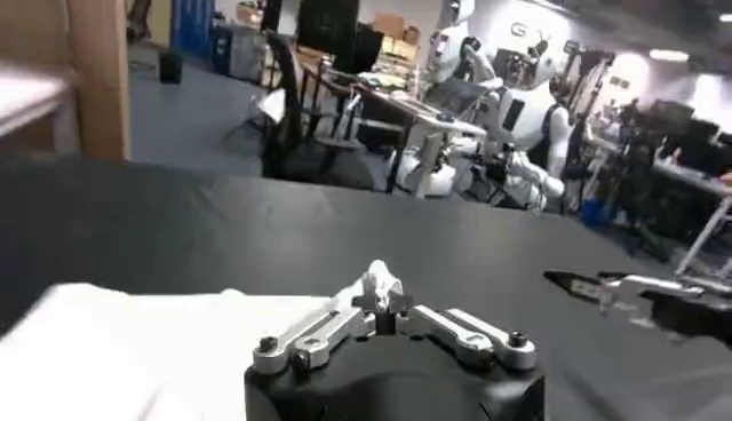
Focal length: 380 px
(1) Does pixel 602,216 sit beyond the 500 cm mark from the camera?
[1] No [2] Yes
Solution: [1] No
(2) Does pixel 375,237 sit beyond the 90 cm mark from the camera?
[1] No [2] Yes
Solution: [1] No
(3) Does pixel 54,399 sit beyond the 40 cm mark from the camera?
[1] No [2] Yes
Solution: [1] No
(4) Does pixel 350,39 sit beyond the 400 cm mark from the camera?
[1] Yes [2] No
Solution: [2] No
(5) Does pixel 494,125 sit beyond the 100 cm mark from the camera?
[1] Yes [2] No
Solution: [1] Yes
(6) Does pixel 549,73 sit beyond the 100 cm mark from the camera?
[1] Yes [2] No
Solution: [1] Yes
